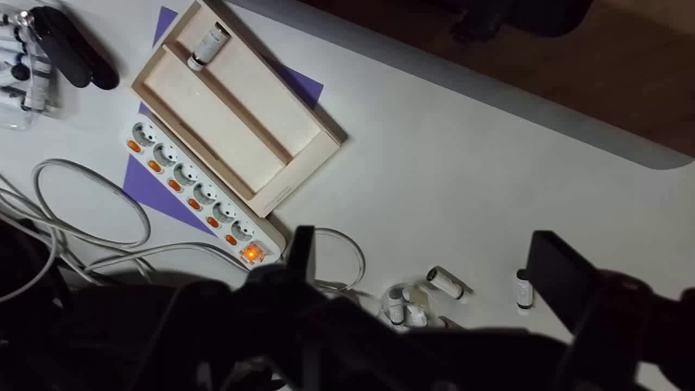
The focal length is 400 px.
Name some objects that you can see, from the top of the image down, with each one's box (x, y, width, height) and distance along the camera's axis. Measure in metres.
wooden tray: [132, 0, 209, 217]; 0.598 m
clear plastic container: [0, 2, 55, 128]; 0.639 m
purple paper sheet: [123, 7, 200, 228]; 0.694 m
black handheld tool: [28, 7, 91, 83]; 0.565 m
small white bottle: [187, 22, 43, 50]; 0.553 m
small white bottle: [24, 60, 28, 52]; 0.620 m
small white bottle: [0, 64, 30, 23]; 0.606 m
white power strip: [123, 114, 163, 155]; 0.663 m
white cable: [0, 159, 248, 143]; 0.740 m
small white bottle: [426, 267, 40, 33]; 0.667 m
clear plastic container: [378, 282, 67, 49]; 0.684 m
small white bottle: [387, 289, 18, 37]; 0.699 m

